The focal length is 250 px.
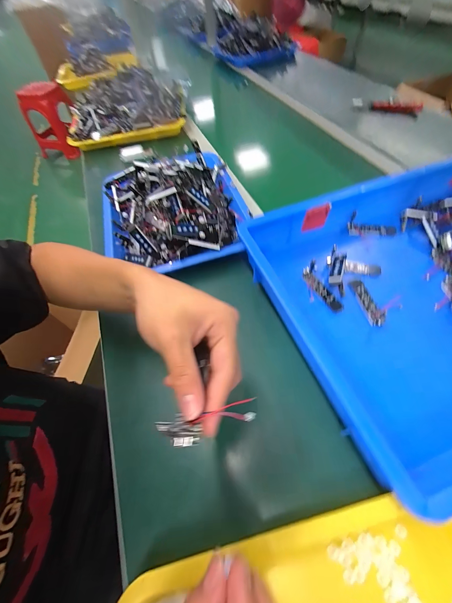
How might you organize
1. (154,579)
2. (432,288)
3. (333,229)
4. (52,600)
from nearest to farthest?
(154,579)
(52,600)
(432,288)
(333,229)

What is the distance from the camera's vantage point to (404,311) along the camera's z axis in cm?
34.6

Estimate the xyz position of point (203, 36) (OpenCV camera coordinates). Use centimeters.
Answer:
(-12.2, -146.4, 137.4)

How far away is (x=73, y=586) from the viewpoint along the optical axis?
0.923 ft

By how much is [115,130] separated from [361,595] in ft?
3.187

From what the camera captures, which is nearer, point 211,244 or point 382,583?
point 382,583

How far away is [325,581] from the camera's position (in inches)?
8.31

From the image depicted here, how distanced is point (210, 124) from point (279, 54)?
1.099 metres

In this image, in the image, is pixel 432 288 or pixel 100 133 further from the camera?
pixel 100 133

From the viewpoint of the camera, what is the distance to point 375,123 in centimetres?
76.8

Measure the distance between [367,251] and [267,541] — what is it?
0.418 m

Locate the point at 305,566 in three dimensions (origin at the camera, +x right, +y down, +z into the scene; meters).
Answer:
(0.068, 0.230, 0.215)

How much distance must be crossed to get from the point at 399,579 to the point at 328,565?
0.058 meters

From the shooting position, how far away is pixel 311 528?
214 mm

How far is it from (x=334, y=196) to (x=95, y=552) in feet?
1.933

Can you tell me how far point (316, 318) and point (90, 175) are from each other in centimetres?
66.2

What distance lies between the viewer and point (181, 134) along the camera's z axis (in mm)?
705

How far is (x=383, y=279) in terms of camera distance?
1.246 feet

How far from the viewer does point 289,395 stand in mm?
331

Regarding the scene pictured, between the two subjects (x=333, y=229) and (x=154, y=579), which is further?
(x=333, y=229)

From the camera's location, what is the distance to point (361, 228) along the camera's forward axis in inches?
17.24

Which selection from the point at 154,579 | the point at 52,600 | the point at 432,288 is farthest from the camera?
the point at 432,288

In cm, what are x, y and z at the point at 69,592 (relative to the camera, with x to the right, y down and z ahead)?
(-17.4, 32.5, 27.8)
